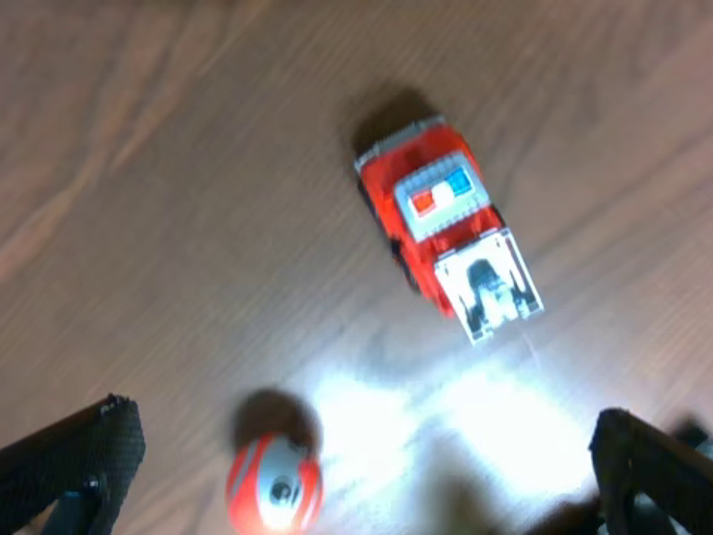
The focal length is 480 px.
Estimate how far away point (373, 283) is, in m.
0.302
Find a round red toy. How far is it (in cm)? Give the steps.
Location: (272, 489)
Edges: (226, 485), (321, 485)
Span in the image = 321 − 226 = 95 px
Real span ≈ 5.5 cm
Distance from the camera = focal length × real span ÷ span in the image = 480 × 5.5 ÷ 95 = 27.8 cm
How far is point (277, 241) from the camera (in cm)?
29.4
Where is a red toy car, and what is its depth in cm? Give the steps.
Location: (458, 257)
Edges: (396, 133), (493, 327)
Span in the image = √((493 − 396)² + (327 − 133)²) = 217 px
Real span ≈ 11.3 cm
Distance from the camera = focal length × real span ÷ span in the image = 480 × 11.3 ÷ 217 = 25.0 cm
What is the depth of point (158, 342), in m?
0.303
